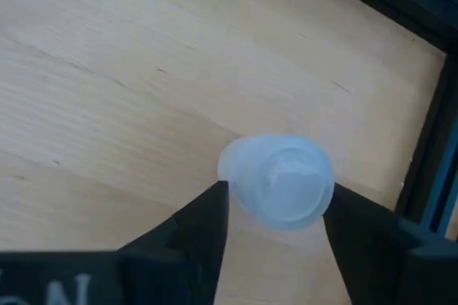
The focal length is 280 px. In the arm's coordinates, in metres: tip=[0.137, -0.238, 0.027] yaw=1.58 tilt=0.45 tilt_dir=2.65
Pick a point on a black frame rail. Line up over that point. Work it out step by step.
Black frame rail: pixel (444, 126)
Where the gripper would land: (278, 198)
Offset right in the image: about 0.115 m
Offset up in the image: about 0.035 m
Image right, in the arm's axes = (cos(yaw), sin(yaw)) = (cos(1.58), sin(1.58)) = (-0.009, 1.000)
Image up, in the arm's axes = (-sin(yaw), cos(yaw)) = (-1.000, -0.009)
Move = offset right * image right + offset up * image up = 0.115 * (-0.009, 1.000) + 0.035 * (-1.000, -0.009) = (-0.036, 0.115) m
New position = tip + move = (0.137, -0.238) + (-0.036, 0.115) = (0.101, -0.123) m
Length of the move = sqrt((-0.036)^2 + 0.115^2) = 0.121 m
Lined up before moving (within 0.02 m)? 0.121 >= 0.02, so no
